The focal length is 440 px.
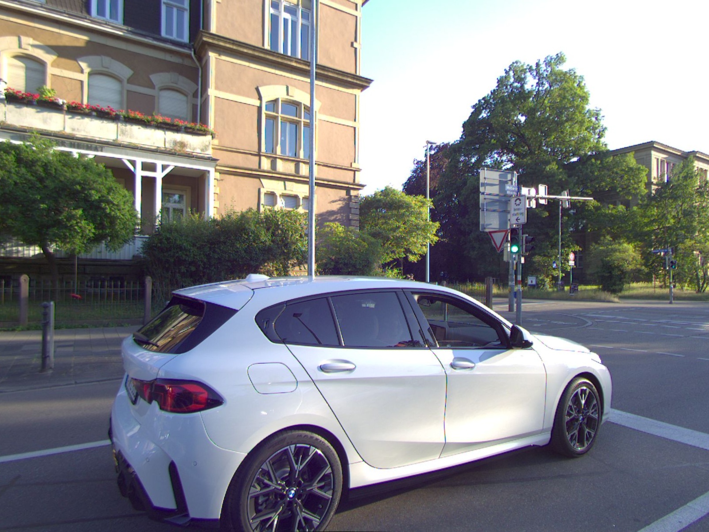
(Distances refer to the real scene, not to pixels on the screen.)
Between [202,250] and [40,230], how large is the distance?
14.4 feet

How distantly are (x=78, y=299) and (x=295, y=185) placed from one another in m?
9.80

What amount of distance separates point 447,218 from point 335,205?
42309 millimetres

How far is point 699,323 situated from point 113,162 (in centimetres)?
2162

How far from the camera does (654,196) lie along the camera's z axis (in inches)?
1618

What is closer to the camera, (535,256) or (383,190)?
(383,190)

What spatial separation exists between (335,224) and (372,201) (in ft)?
15.6

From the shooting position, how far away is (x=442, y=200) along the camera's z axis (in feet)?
173

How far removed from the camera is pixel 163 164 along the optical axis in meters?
16.9

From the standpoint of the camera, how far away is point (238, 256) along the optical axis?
14462mm

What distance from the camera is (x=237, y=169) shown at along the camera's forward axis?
18364 mm

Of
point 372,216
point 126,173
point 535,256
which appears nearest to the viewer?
point 126,173

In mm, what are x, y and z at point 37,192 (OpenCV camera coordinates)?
(-8057, -1807, 10884)

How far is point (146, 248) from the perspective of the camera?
44.4 feet

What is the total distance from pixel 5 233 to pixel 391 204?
51.7ft

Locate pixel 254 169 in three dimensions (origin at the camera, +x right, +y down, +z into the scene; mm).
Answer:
(-4309, -3975, 18646)

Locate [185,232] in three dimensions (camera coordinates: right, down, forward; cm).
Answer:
(-537, -103, 1366)

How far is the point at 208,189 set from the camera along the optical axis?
56.4 feet

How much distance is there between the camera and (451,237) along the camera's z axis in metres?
61.5

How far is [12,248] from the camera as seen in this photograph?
1384 cm

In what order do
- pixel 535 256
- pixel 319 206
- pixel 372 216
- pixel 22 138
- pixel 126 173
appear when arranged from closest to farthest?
pixel 22 138
pixel 126 173
pixel 319 206
pixel 372 216
pixel 535 256

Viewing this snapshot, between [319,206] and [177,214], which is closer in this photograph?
[177,214]

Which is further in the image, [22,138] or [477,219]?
[477,219]
